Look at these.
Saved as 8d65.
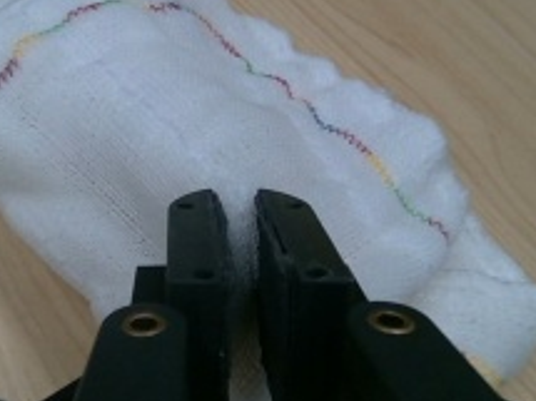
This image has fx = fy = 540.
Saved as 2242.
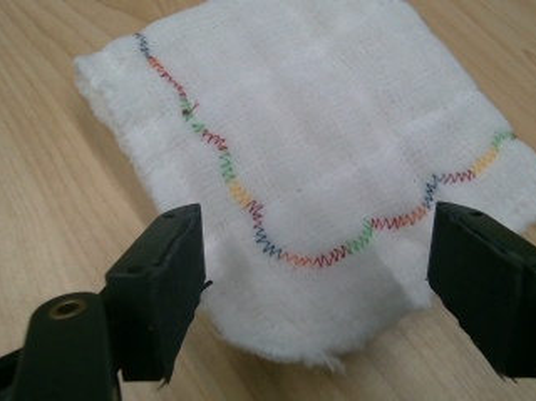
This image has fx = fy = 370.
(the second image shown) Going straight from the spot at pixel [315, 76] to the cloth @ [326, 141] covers 33 mm.
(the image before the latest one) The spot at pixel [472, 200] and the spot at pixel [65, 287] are 139 mm apart.
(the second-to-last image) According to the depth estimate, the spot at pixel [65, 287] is 145 mm from the camera.
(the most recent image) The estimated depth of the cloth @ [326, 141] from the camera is 154 mm.
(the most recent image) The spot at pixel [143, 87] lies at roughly 152 mm from the camera.
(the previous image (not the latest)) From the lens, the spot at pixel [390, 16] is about 242 mm away.
